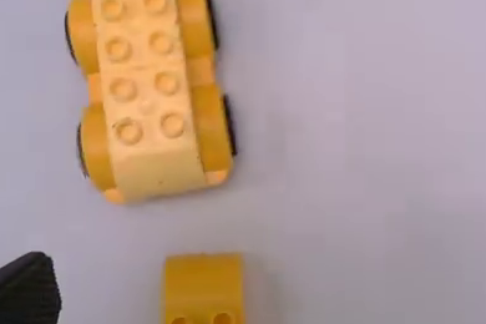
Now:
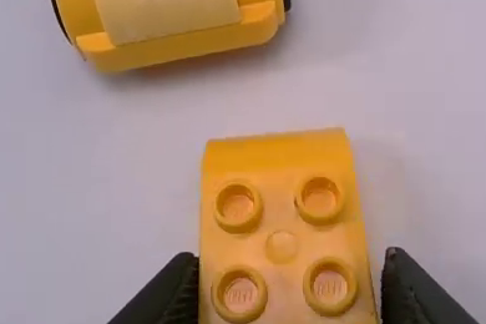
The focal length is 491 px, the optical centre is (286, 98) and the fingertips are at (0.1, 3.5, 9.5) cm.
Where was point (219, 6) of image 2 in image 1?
[192, 181]
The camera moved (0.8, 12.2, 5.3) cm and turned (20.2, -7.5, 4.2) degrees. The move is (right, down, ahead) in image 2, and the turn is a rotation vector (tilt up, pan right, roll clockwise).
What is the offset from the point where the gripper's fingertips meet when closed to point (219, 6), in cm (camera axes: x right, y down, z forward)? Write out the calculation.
Match in image 1: (192, 181)
Lens distortion: small
With the camera's turn undone = (192, 181) rotated by (-20.2, 7.5, -4.2) degrees = (264, 381)
Disparity in y = 381 - 6 = 375 px
Pixels from centre = 381 - 98 = 283 px
Depth = (focal length * move down - pixels from centre * move ahead) / disparity = (491 * 12.2 - 283 * 5.3) / 375 = (5990.2 - 1499.9) / 375 = 4490.3 / 375 = 12.0 cm
Right of the camera = (x - centre x) * depth / focal length = (219 - 286) * 12.0 / 491 = -1.6 cm
Down from the camera = (y - centre y) * depth / focal length = (6 - 98) * 12.0 / 491 = -2.2 cm
From the fingertips = (right, down, depth) - fingertips = (-1.6, -2.2, 12.0) - (0.1, 3.5, 9.5) = (-1.7, -5.7, 2.5) cm
Between the fingers? no
